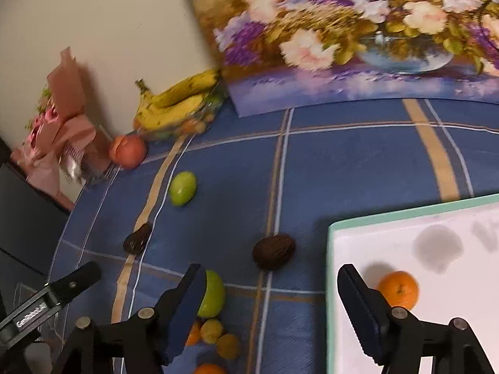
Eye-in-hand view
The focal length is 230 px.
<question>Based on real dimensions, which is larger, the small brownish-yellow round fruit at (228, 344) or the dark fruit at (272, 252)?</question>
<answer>the dark fruit</answer>
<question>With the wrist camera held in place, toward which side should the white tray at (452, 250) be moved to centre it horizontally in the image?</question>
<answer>left</answer>
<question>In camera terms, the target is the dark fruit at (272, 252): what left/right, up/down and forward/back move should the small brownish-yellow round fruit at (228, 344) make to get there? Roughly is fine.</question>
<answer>right: 40 mm, up: 85 mm, forward: 30 mm</answer>
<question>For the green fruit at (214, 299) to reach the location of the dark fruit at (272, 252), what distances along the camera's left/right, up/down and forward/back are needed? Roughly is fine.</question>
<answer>right: 56 mm, up: 47 mm, forward: 8 mm</answer>
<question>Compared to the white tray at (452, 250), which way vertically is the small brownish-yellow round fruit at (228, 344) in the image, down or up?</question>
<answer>down</answer>
